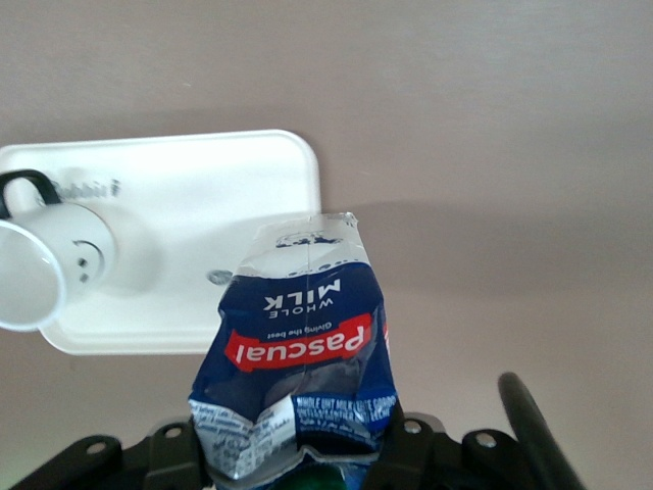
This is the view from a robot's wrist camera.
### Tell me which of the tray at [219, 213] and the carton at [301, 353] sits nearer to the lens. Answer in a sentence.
Checking the tray at [219, 213] against the carton at [301, 353], the one with less depth is the carton.

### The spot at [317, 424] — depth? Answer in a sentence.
From where the picture was taken, the spot at [317, 424] is about 0.105 metres away.

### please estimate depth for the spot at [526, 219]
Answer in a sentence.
In camera coordinates, the spot at [526, 219] has a depth of 0.362 metres.

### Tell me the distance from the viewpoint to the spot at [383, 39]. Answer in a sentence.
Judging by eye, the spot at [383, 39] is 0.320 metres from the camera.

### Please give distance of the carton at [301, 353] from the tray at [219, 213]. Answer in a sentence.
The tray at [219, 213] lies at a distance from the carton at [301, 353] of about 0.271 metres.

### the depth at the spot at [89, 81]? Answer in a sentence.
The spot at [89, 81] lies at roughly 0.339 metres from the camera.

